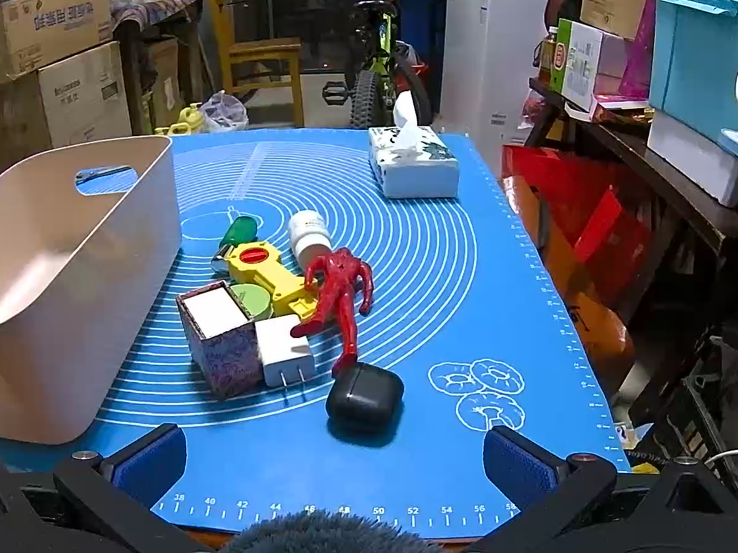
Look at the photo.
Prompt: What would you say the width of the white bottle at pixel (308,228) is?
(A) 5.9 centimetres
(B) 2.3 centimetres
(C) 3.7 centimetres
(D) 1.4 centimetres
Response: C

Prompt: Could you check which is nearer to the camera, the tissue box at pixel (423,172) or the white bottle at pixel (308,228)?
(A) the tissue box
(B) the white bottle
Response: B

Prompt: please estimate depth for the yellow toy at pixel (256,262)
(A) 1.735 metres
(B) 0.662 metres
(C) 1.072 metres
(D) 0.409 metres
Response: D

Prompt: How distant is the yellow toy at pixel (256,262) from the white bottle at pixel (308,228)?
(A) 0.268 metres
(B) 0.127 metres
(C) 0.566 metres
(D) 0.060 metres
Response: D

